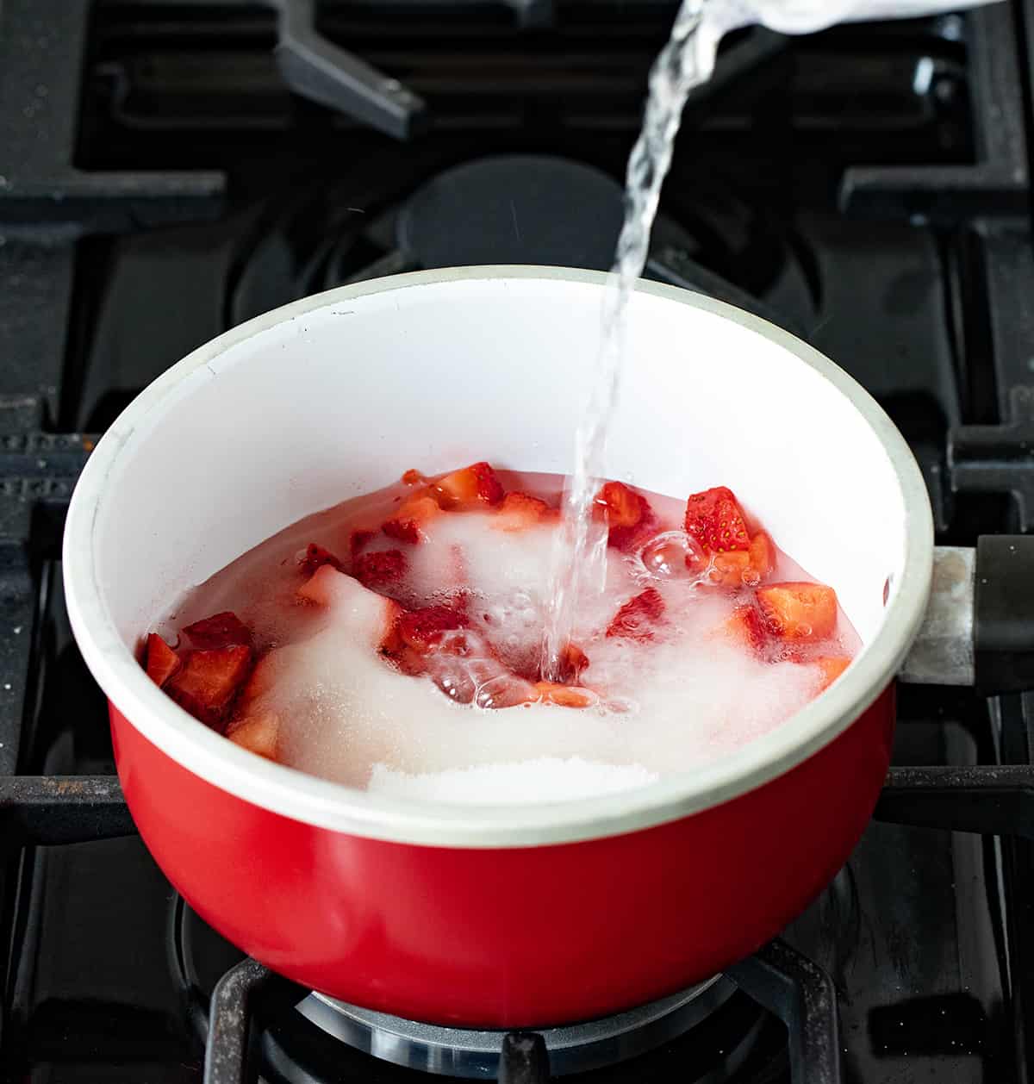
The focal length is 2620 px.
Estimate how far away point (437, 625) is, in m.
0.622
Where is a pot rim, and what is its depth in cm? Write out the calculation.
Position in the image: (479, 818)
Opposite edges: (76, 635), (908, 635)
Size in the image = 908 - 76 = 832 px
Actual size ≈ 16.6 cm
Depth = focal length × actual size / size in the image = 2620 × 16.6 / 832 = 52.3 cm
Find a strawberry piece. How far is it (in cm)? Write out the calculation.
Position in the image: (210, 681)
Opposite edges: (181, 707), (249, 647)
Size in the image = √((249 - 181)² + (707 - 647)²) = 91 px
Actual size ≈ 2.1 cm
Depth = focal length × actual size / size in the image = 2620 × 2.1 / 91 = 60.5 cm
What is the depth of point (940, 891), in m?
0.625
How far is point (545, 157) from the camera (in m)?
0.788
